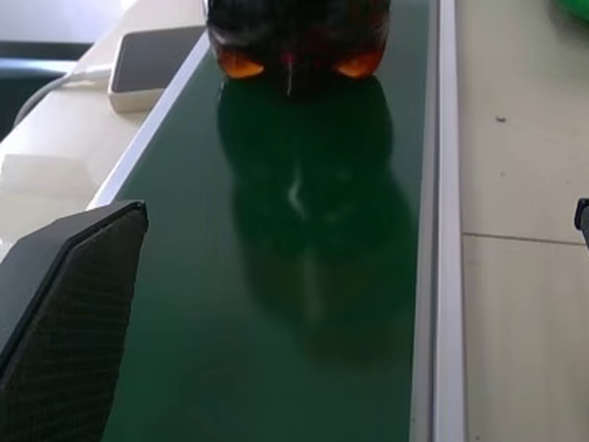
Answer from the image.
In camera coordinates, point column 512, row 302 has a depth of 233 millimeters.
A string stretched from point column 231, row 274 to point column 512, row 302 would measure 128 millimeters.
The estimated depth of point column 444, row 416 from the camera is 118 millimeters.
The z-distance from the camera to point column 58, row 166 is 313 millimeters.
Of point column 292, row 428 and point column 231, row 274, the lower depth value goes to point column 292, row 428.
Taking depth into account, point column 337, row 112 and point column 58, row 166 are 173 millimeters apart.
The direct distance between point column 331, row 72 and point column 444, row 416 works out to 119 millimeters.
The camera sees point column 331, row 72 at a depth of 203 millimeters.
